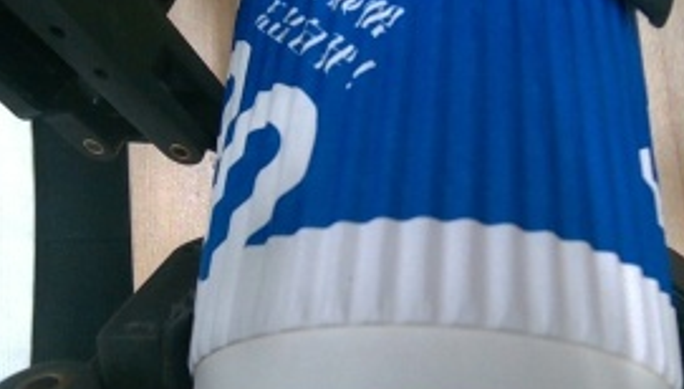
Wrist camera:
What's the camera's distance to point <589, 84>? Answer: Depth: 0.056 m.
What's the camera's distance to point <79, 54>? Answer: Depth: 0.107 m.
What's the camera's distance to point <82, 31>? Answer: Depth: 0.102 m.
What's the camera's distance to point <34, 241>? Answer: Depth: 0.247 m.
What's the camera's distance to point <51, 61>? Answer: Depth: 0.120 m.
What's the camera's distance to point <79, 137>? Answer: Depth: 0.128 m.
